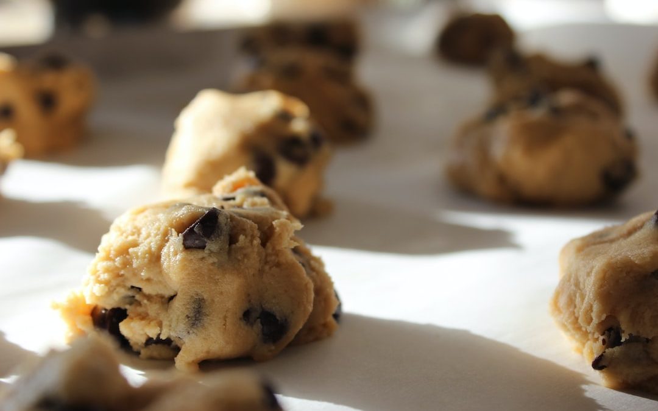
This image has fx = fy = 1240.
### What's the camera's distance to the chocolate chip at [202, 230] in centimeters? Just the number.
22.0

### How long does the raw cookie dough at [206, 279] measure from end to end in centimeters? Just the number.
4.9

